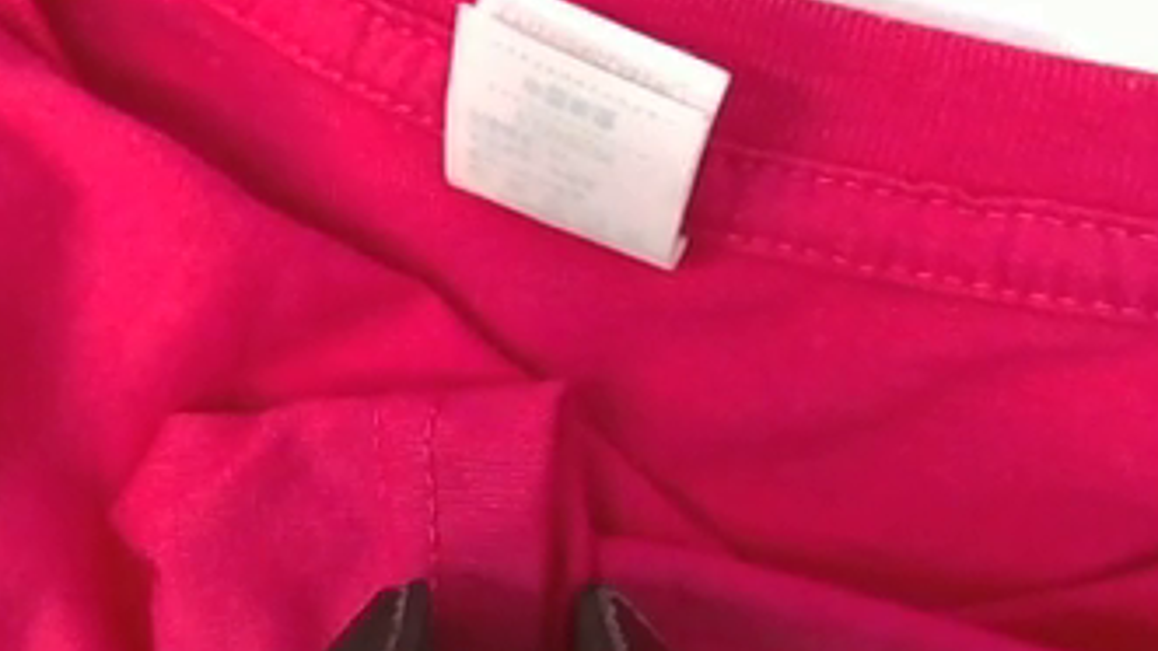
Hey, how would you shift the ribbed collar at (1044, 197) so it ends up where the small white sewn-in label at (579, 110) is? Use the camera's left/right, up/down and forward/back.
4.6 centimetres to the left, then 0.8 centimetres up, then 0.4 centimetres back
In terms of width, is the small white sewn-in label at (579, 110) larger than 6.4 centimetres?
nope
